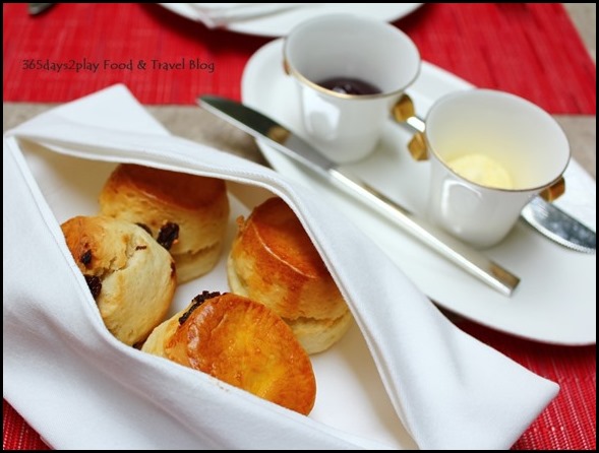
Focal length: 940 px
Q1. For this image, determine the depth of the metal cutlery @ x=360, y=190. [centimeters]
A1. 42.0

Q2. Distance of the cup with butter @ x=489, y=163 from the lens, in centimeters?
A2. 41.8

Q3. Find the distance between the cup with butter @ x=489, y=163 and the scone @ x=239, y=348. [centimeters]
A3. 16.3

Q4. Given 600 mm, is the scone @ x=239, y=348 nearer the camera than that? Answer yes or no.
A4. yes

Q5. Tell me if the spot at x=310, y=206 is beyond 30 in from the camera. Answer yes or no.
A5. no

